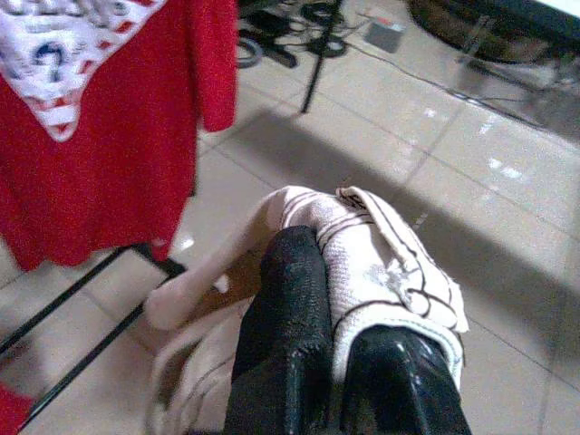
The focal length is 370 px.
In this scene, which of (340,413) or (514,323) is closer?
(340,413)

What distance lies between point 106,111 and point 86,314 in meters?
0.492

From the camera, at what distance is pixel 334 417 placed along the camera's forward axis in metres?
0.062

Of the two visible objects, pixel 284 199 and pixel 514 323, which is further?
pixel 514 323

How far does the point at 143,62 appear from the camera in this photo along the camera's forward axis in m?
0.413

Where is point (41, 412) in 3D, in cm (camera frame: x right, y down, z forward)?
(-44.4, 34.6, 65.0)

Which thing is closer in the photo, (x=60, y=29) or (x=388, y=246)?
(x=388, y=246)

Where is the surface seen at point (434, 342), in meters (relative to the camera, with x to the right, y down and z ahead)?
(0.025, 0.022, 0.065)

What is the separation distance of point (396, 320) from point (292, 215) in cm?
5.6

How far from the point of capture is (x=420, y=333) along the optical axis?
0.210 feet

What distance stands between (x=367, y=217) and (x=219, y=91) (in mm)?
419

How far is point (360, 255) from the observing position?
0.078 m

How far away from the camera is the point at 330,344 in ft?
0.198

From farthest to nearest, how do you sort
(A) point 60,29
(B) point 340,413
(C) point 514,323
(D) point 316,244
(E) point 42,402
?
1. (C) point 514,323
2. (E) point 42,402
3. (A) point 60,29
4. (D) point 316,244
5. (B) point 340,413

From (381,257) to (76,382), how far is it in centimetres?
79.6

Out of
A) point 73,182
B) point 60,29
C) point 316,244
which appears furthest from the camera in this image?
point 73,182

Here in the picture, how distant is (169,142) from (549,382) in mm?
979

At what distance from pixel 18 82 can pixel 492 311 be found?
1.035 m

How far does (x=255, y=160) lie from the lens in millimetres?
1080

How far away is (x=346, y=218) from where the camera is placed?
3.60 inches

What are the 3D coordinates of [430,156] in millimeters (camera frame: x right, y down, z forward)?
(464, -206, 1247)

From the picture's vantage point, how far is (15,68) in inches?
15.02

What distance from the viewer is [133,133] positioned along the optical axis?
47.6 centimetres
